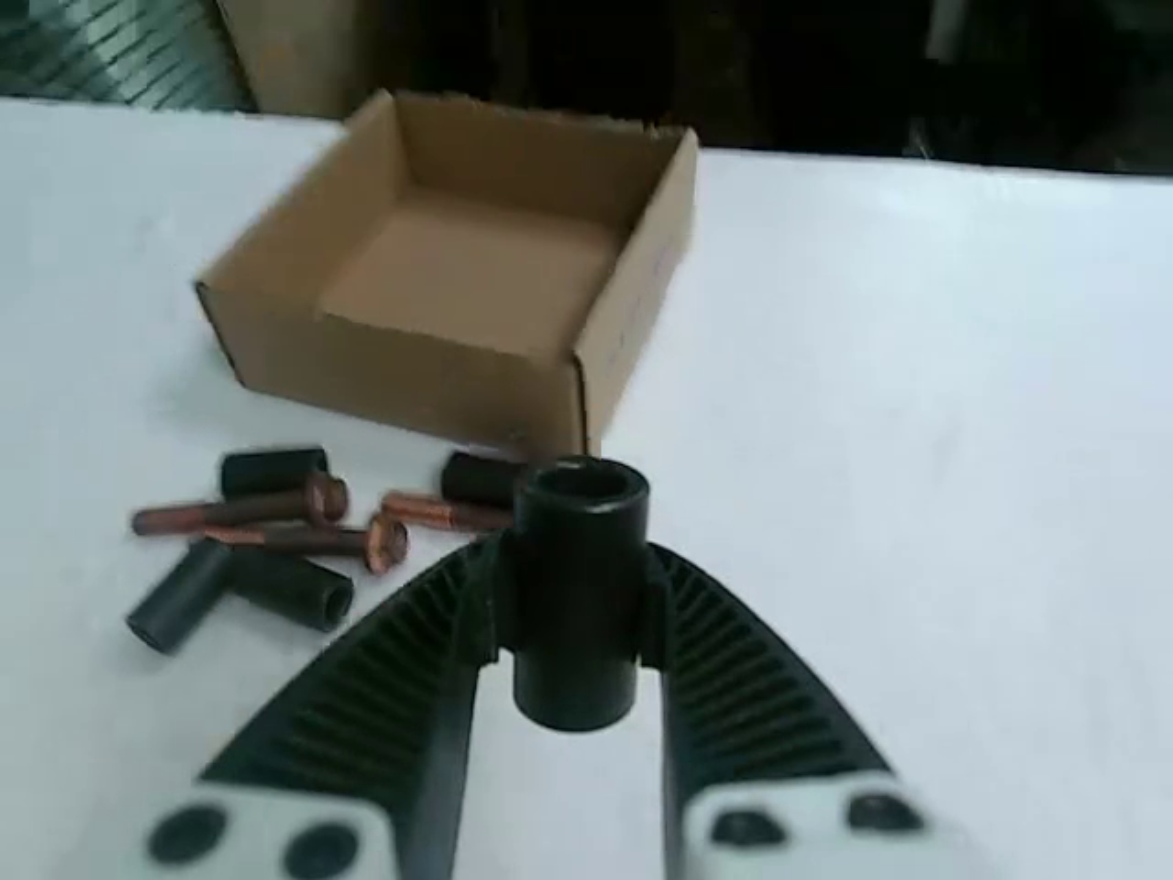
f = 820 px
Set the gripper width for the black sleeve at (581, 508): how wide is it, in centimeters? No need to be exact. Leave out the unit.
2
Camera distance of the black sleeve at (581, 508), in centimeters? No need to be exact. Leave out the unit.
13
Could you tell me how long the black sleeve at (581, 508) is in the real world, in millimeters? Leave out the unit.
46
